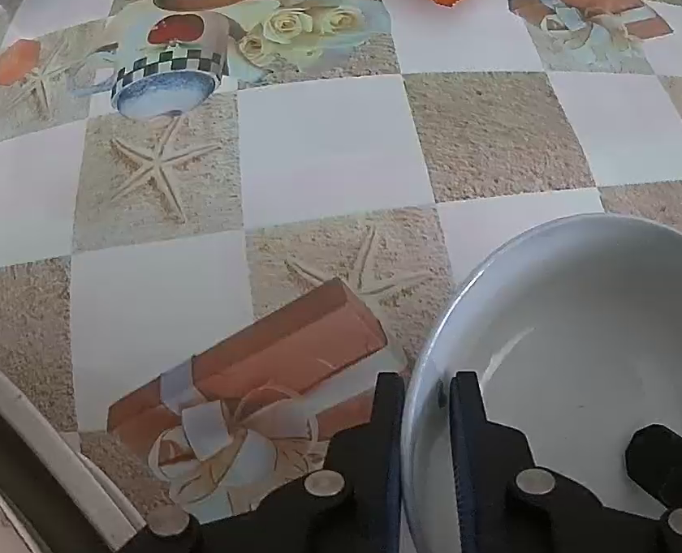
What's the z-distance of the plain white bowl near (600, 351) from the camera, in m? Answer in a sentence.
Looking through the camera, the plain white bowl near (600, 351) is about 0.135 metres away.

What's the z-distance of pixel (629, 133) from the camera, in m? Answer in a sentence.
Looking through the camera, pixel (629, 133) is about 0.185 metres away.

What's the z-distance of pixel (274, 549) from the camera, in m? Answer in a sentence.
Looking through the camera, pixel (274, 549) is about 0.066 metres away.

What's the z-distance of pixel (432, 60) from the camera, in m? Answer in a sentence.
Looking through the camera, pixel (432, 60) is about 0.194 metres away.

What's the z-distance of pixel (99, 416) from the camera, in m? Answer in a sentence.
Looking through the camera, pixel (99, 416) is about 0.147 metres away.

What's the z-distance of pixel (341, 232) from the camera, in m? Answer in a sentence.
Looking through the camera, pixel (341, 232) is about 0.168 metres away.

